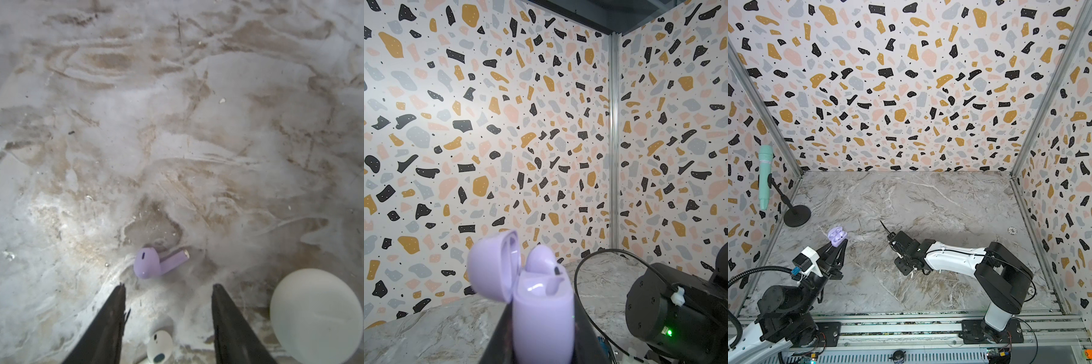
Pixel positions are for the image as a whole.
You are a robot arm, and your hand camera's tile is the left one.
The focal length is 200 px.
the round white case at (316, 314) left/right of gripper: Right
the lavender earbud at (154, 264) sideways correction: Left 0.007 meters
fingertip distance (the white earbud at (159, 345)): 0.044 meters
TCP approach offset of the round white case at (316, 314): 0.006 meters
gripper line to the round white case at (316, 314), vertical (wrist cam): Down 0.023 meters
